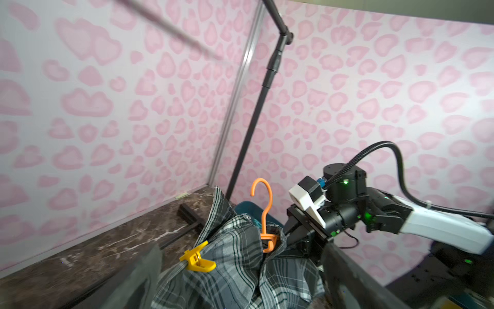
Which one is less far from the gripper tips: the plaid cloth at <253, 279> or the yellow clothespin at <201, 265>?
The hand is nearer to either the plaid cloth or the yellow clothespin at <201, 265>, and that one is the yellow clothespin.
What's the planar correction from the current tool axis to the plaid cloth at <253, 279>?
The alignment correction needed for the plaid cloth at <253, 279> in the end effector's frame is 16 mm to the right and 167 mm down.
